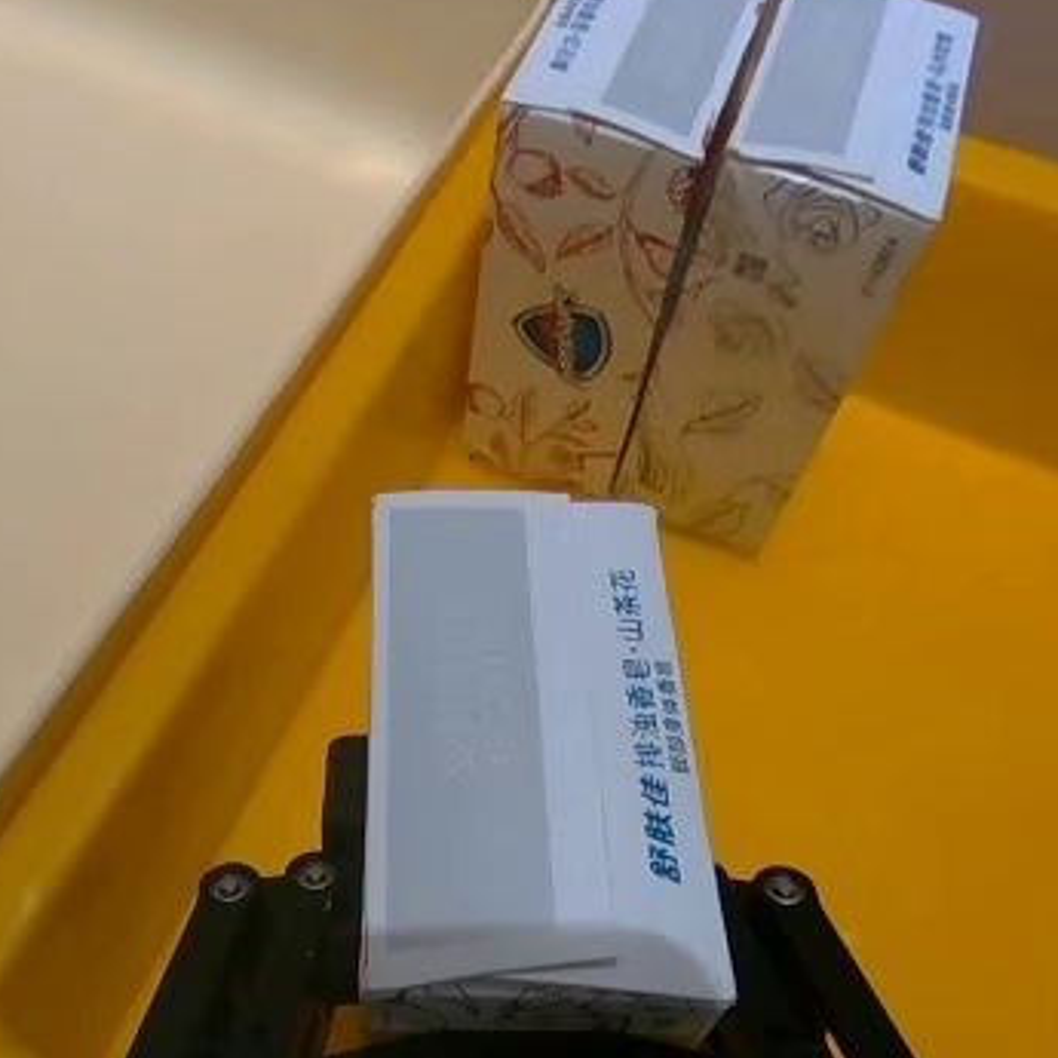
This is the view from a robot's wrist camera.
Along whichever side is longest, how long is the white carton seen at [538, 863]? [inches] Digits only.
2.4
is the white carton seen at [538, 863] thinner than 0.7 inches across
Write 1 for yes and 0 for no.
0
